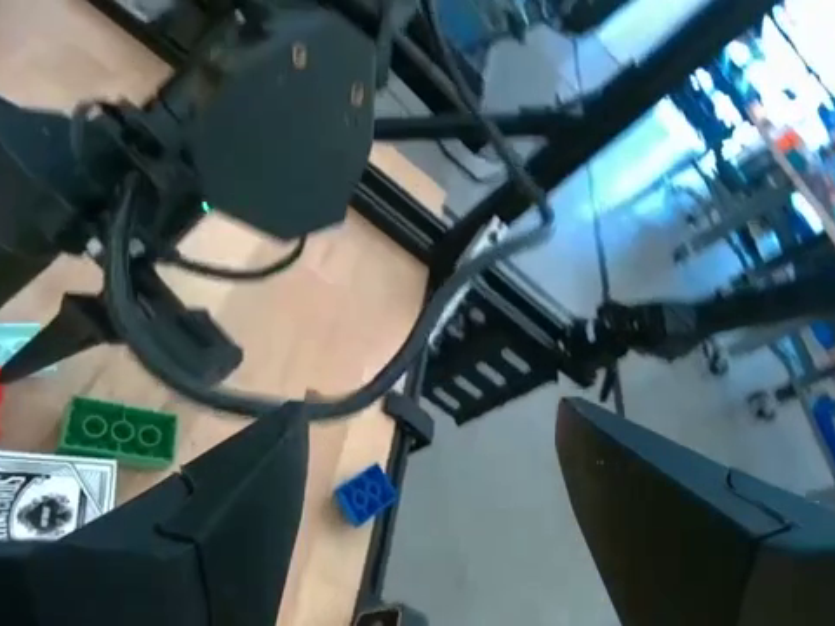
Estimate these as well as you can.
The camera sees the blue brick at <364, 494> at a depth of 425 mm.
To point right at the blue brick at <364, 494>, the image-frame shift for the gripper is down.
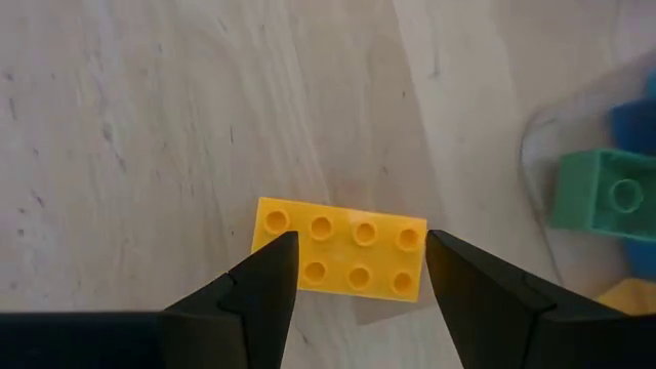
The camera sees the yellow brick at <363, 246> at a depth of 125 mm.
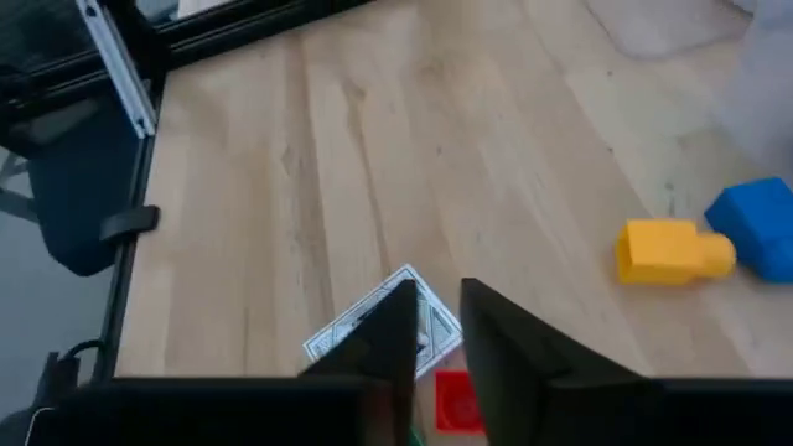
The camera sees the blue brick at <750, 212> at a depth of 234 mm.
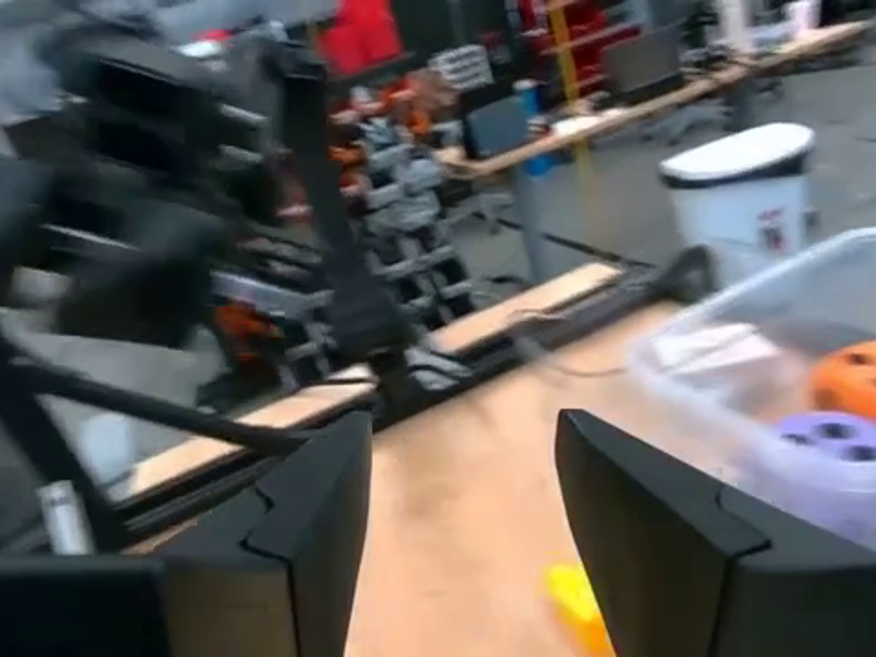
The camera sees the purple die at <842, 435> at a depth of 375 mm.
